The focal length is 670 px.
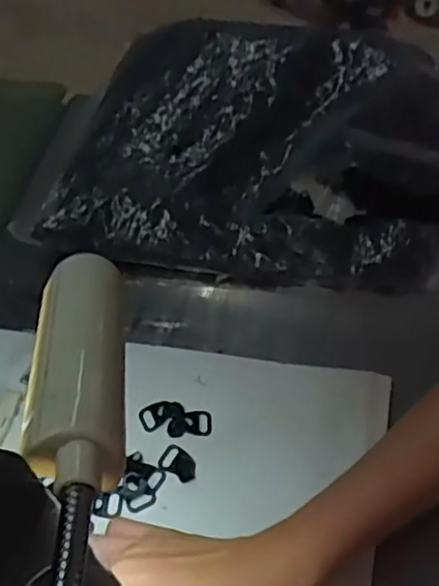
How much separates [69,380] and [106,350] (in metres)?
0.018

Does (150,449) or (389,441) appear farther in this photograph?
(150,449)

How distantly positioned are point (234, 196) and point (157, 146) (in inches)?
2.58

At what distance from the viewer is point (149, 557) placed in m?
0.288

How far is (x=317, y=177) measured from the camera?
0.491 meters

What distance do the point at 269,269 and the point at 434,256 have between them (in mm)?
109

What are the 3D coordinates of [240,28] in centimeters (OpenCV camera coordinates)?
(1.8, -21.0, 56.1)

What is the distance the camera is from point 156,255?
0.462 meters

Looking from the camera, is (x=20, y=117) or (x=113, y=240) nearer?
(x=113, y=240)

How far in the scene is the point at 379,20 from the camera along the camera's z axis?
68.2 centimetres

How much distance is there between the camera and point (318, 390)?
0.394m

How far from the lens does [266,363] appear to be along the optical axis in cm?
40.8

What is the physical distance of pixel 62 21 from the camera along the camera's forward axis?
0.689 meters

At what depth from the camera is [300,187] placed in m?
0.495

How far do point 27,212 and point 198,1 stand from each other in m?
0.383

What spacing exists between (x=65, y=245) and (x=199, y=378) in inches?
5.32

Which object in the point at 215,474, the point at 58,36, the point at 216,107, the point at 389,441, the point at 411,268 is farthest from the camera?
the point at 58,36

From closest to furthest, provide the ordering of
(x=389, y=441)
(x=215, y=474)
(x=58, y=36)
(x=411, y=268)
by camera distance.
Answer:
(x=389, y=441)
(x=215, y=474)
(x=411, y=268)
(x=58, y=36)

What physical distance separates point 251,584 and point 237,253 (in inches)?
9.06

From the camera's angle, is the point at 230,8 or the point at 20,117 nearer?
the point at 20,117

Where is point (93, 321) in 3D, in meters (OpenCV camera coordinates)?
(-0.034, 0.008, 0.186)

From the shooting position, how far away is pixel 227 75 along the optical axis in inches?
20.72

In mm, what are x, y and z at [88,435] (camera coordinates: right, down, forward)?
(-29, 31, 147)
